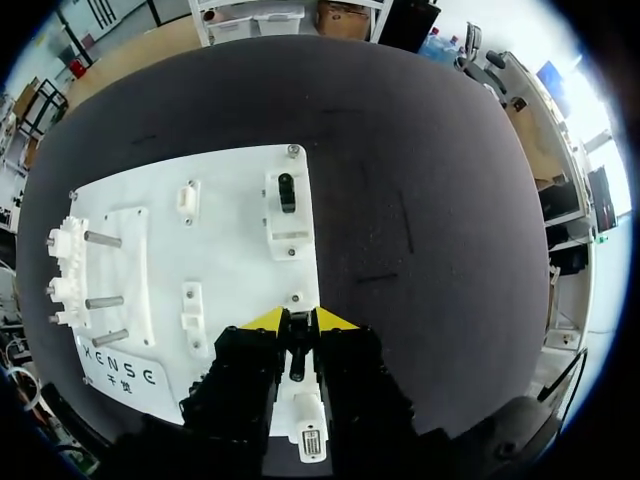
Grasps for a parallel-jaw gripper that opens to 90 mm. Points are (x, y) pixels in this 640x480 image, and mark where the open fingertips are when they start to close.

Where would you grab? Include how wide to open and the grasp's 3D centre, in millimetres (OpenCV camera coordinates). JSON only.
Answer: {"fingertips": [[172, 203], [207, 201]], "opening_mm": 33, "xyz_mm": [-92, -24, 144]}

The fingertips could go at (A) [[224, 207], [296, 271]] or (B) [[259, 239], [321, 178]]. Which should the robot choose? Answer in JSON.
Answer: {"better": "B", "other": "misses"}

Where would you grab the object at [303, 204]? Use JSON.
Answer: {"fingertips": [[251, 176], [325, 233]]}

